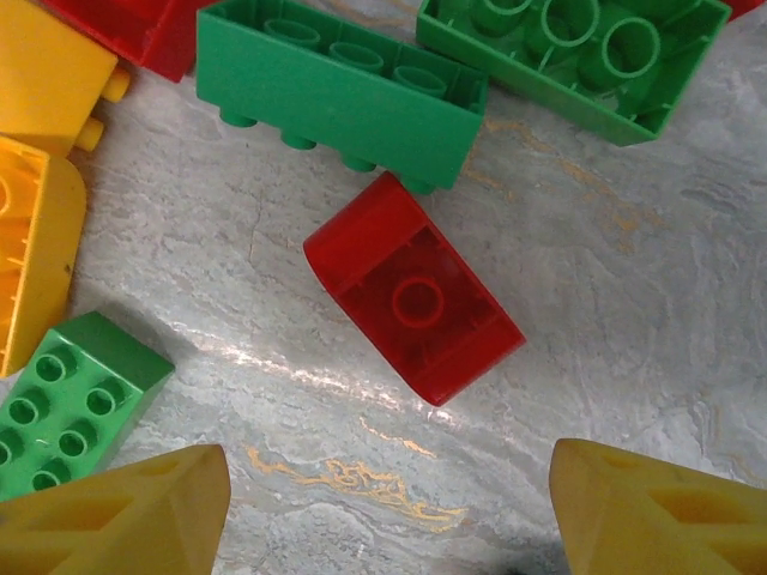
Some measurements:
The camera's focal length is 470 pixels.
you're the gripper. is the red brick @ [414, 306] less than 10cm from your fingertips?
yes
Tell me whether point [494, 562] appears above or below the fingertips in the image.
below
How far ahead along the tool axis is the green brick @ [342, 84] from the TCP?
3.9cm
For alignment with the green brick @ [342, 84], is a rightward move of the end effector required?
no
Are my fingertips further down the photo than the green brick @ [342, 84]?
yes
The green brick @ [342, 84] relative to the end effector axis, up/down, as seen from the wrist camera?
6.9cm up
